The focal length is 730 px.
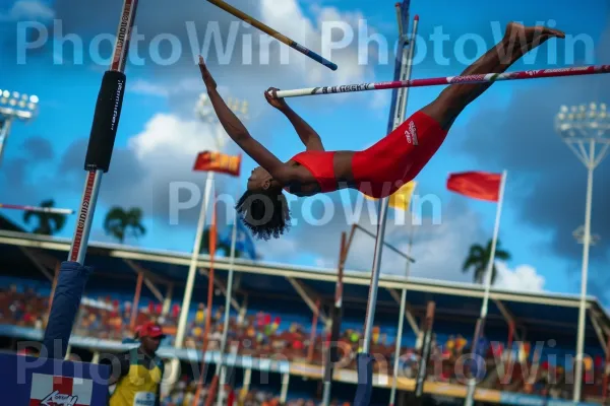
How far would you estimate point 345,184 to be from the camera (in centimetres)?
502

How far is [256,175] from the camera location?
16.8 feet

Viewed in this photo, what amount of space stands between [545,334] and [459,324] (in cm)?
340

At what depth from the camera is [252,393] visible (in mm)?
26578

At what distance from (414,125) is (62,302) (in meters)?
2.67

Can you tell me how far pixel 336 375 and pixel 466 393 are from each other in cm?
445

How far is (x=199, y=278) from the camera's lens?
30594 millimetres

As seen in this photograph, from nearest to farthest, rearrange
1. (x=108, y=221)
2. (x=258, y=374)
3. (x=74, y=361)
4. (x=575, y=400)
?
1. (x=74, y=361)
2. (x=575, y=400)
3. (x=258, y=374)
4. (x=108, y=221)

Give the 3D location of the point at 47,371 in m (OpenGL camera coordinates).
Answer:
(-1.55, -1.02, -4.41)

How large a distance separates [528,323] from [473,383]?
8.44m

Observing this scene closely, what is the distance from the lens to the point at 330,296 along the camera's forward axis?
1157 inches

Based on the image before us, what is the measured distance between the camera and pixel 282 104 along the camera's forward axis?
218 inches

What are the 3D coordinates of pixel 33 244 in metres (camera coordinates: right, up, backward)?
(-10.63, -1.61, -28.72)

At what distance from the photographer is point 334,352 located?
33.4ft

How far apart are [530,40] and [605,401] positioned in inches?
866

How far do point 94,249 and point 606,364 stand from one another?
19.0 meters

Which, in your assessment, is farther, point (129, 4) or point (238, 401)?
point (238, 401)

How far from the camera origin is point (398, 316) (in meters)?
29.5

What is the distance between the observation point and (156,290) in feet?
101

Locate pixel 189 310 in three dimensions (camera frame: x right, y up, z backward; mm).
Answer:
(-4828, -4488, -30734)

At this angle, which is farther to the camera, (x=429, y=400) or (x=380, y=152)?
(x=429, y=400)

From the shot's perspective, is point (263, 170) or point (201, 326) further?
point (201, 326)

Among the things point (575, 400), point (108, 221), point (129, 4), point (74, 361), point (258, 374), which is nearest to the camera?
point (74, 361)
